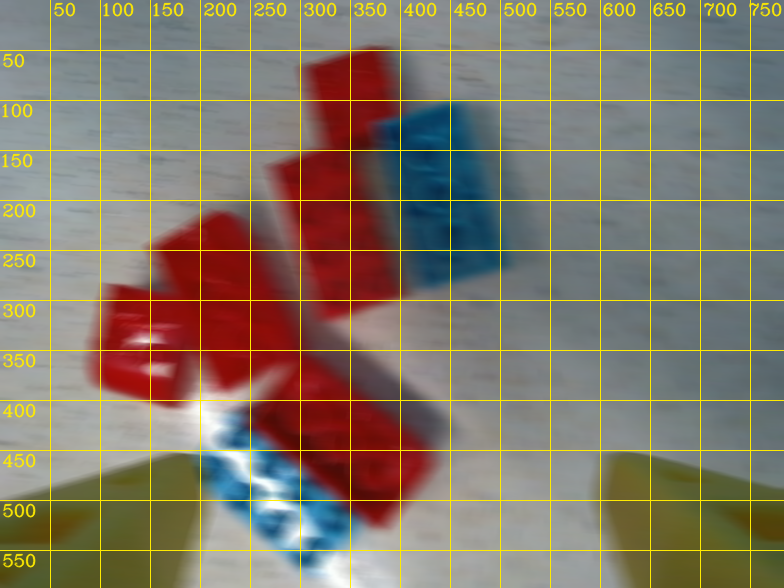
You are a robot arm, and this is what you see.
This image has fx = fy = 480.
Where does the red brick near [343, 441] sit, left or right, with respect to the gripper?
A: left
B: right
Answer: A
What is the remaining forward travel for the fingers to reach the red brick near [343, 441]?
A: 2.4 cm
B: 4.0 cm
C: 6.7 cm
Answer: C
